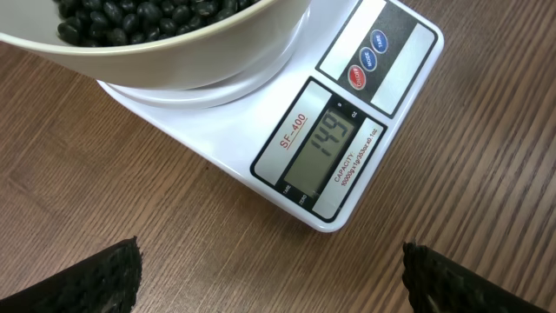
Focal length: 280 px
Question: Nearer to the end effector: the red button or the display?
Answer: The display

Question: How much should the claw move across and up or down to aim at the scale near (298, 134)?
Answer: 0.012 m to the right / 0.013 m up

Question: wrist camera vertical offset from the gripper axis to the bowl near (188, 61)
Answer: 0.059 m up

Question: How far away from the viewer does the scale sit?
Answer: Approximately 0.162 m

Question: left or right of the gripper, the bowl?
Answer: Left

Question: The bowl — how far ahead of the fingertips along the approach axis?
Answer: Approximately 0.029 m

